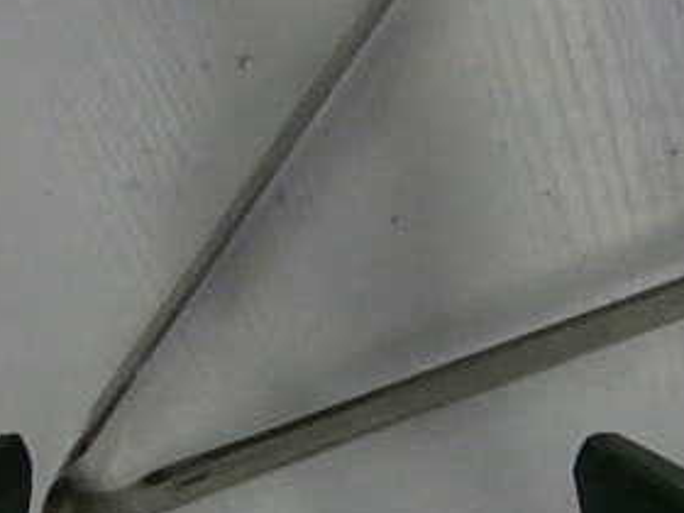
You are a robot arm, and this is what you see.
the point at (186, 155) depth value	229 mm
camera-to-point at (47, 96) distance	226 mm
direct distance the point at (272, 96)–the point at (616, 238)	88 mm
estimated depth of the point at (450, 436)	245 mm
the point at (272, 96) camera depth	225 mm
the point at (416, 223)–the point at (199, 206) distance	52 mm
the point at (199, 206) distance from viewpoint	232 mm
